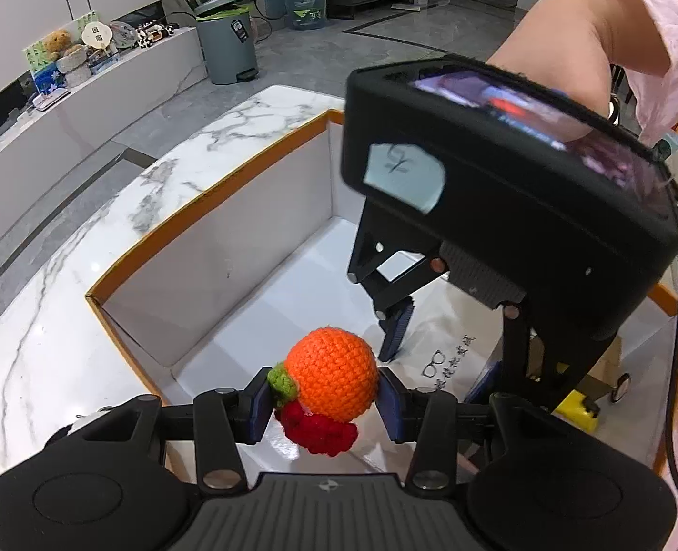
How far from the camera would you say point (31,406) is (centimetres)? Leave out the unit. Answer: 21.9
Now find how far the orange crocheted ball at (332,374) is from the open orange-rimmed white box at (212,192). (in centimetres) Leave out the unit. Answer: 13.6
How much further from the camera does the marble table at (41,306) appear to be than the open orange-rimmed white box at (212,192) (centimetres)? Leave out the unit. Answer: 8.7
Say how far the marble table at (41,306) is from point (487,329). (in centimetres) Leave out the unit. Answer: 43.2
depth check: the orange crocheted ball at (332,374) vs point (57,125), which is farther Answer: point (57,125)
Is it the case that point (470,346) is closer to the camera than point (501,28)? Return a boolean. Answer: true
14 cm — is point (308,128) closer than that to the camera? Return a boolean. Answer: false
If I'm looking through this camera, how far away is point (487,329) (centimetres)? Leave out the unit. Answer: 25.5
